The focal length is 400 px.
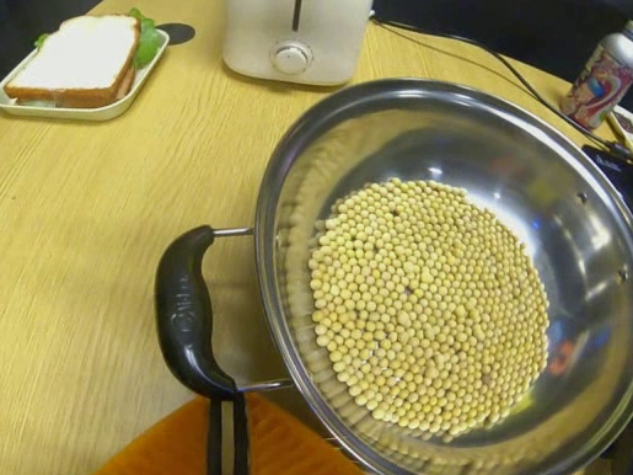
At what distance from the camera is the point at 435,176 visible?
0.275 m

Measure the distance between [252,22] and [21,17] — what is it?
1.455 feet

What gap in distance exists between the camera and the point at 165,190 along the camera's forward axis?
23.6 centimetres

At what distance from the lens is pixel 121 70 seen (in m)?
0.241

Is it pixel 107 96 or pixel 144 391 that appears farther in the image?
pixel 107 96

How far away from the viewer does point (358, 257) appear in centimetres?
23.8

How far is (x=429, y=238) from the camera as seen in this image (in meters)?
0.257

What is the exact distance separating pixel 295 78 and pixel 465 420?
301 millimetres

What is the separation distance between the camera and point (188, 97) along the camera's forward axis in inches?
11.21

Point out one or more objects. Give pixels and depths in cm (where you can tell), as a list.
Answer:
- bottle (600, 75)
- wooden table (7, 273): 18.1 cm
- small tray (107, 111): 24.2 cm

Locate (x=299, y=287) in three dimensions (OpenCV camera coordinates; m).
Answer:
(-0.009, 0.031, 0.214)

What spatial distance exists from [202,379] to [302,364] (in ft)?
0.117

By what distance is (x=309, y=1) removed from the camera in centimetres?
23.5

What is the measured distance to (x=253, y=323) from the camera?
206 millimetres

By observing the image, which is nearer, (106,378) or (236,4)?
(106,378)

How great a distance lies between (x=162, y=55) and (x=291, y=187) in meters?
0.234

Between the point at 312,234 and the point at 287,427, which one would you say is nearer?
the point at 287,427

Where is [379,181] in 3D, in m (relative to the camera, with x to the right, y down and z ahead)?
(0.044, -0.043, 0.265)
